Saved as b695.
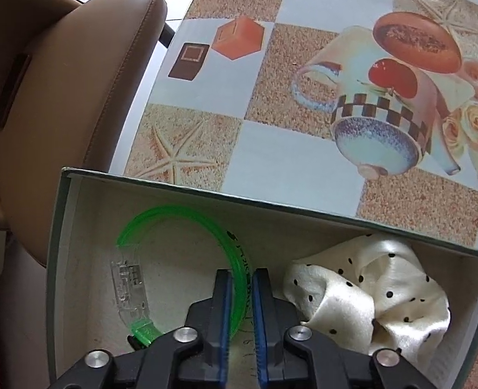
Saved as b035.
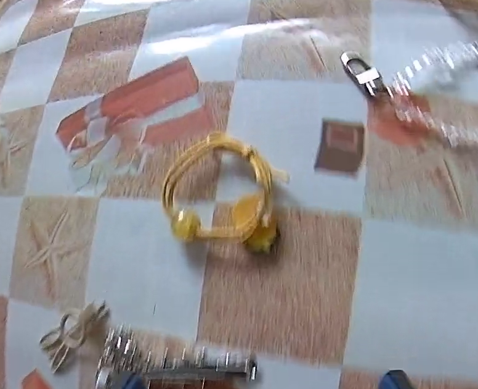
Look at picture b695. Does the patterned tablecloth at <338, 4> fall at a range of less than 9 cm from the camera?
No.

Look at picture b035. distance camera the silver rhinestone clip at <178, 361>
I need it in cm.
15.8

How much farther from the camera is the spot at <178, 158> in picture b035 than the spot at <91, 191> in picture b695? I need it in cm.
3.7

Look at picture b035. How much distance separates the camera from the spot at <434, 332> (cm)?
13.3

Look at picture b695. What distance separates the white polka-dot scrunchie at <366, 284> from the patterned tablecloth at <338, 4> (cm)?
15.0

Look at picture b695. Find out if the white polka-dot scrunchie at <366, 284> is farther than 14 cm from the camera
No.

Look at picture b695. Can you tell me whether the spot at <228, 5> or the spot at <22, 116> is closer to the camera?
spot at <228, 5>

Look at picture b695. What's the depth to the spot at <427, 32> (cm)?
11.7

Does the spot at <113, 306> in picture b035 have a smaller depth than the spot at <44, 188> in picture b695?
Yes.

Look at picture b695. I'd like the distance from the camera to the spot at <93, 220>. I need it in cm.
15.8

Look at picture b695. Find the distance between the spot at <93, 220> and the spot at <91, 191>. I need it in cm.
2.0

